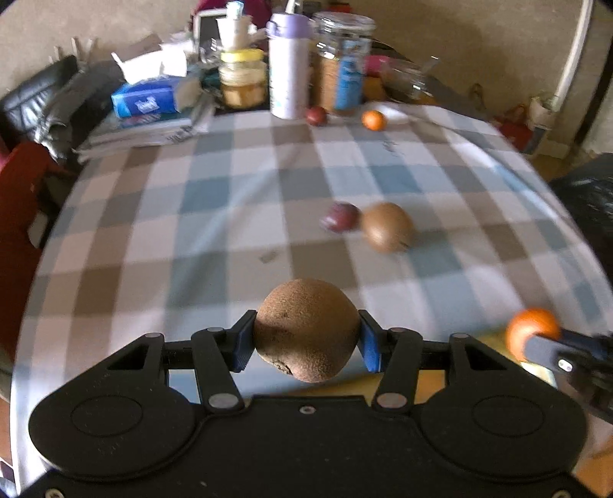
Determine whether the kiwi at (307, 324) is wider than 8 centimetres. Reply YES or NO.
NO.
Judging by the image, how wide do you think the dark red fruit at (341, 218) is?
3.2 centimetres.
